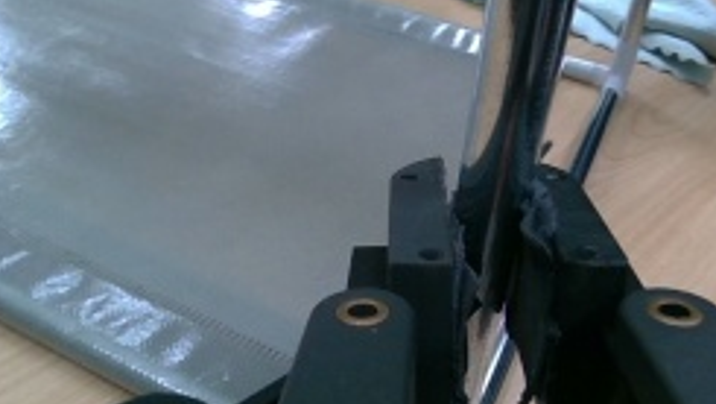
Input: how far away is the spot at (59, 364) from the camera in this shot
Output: 182 millimeters
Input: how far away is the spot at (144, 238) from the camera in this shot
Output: 222 millimeters
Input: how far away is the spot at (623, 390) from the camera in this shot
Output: 73 millimeters
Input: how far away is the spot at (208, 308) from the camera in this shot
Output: 199 millimeters
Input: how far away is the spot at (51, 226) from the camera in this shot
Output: 224 millimeters
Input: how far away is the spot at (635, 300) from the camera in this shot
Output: 73 millimeters
